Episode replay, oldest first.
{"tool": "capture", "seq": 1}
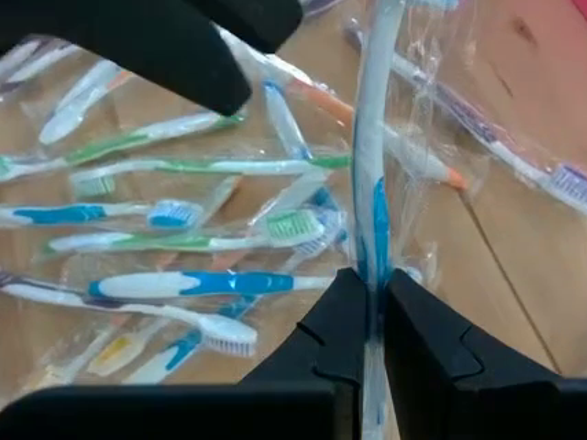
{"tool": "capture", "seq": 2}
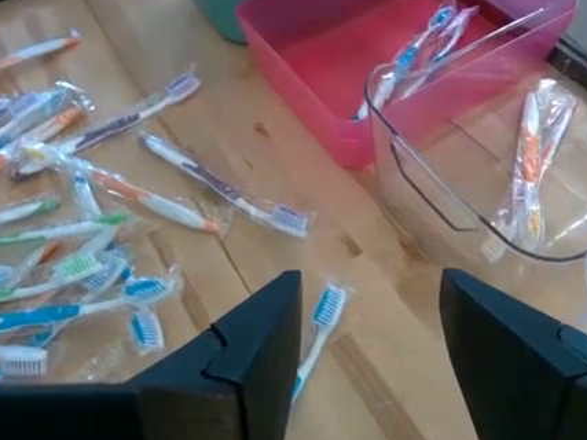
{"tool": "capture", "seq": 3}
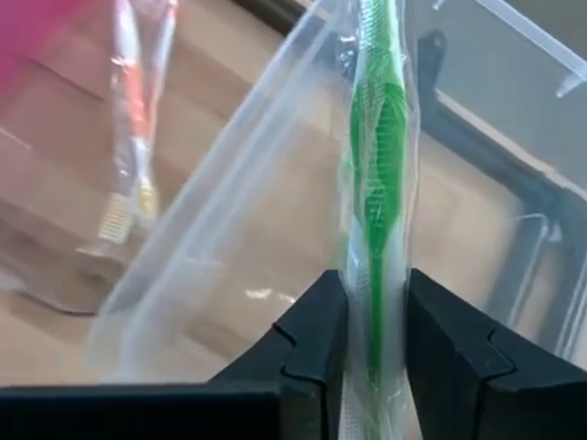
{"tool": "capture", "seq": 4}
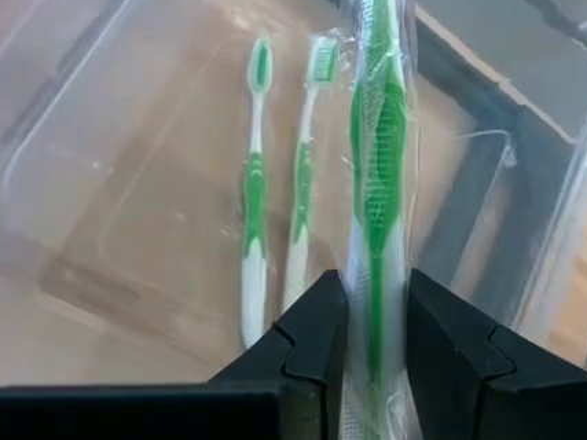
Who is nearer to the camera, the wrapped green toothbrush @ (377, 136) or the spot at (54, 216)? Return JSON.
{"estimate": "wrapped green toothbrush @ (377, 136)"}
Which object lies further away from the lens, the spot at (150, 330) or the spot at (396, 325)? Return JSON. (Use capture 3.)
{"estimate": "spot at (150, 330)"}
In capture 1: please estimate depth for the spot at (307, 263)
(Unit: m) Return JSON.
{"estimate_m": 0.243}
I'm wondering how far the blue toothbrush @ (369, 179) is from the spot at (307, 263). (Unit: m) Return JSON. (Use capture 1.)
{"estimate_m": 0.150}
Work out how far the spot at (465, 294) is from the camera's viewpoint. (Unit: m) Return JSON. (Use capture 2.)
{"estimate_m": 0.089}
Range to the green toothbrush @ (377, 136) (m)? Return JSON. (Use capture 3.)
{"estimate_m": 0.102}
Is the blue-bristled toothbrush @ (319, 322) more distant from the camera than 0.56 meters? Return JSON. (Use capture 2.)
{"estimate": false}
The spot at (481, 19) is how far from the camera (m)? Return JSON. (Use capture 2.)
{"estimate_m": 0.448}
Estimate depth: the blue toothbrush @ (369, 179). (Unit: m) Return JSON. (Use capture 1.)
{"estimate_m": 0.097}
